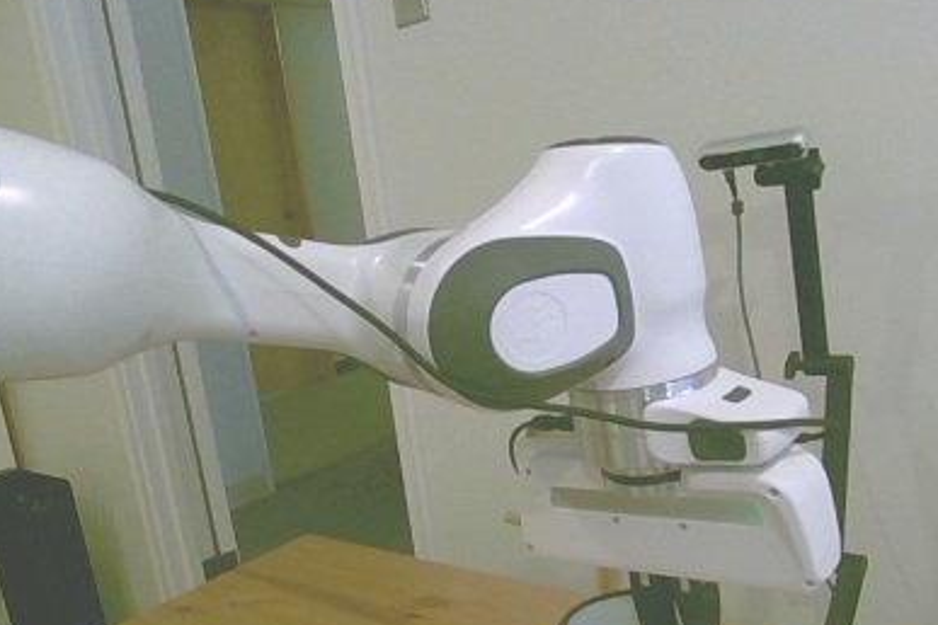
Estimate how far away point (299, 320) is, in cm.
54.0
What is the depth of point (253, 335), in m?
0.531
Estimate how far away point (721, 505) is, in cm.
52.8
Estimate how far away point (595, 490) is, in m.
0.582
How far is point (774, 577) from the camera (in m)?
0.520
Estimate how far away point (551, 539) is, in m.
0.615
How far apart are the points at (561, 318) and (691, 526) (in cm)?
15.9
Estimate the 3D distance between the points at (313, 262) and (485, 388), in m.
0.141
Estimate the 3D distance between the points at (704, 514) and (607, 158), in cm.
20.3
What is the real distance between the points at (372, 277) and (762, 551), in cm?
26.6
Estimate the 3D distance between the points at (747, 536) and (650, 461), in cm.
6.7
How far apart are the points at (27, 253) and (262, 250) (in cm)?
16.9
